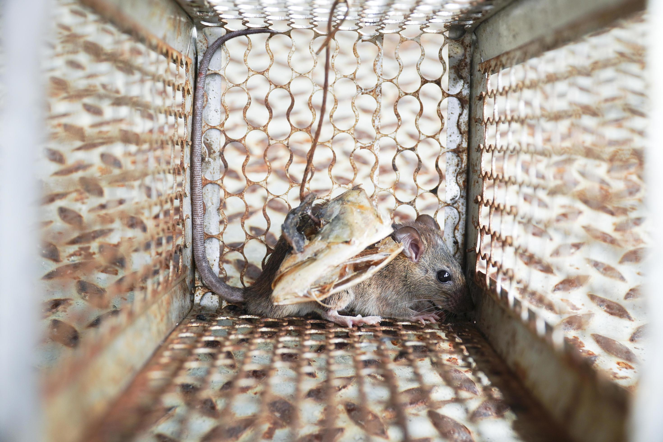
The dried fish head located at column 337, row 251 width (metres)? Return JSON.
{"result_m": 0.034}
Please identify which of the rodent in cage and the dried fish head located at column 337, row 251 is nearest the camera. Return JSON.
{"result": "dried fish head"}
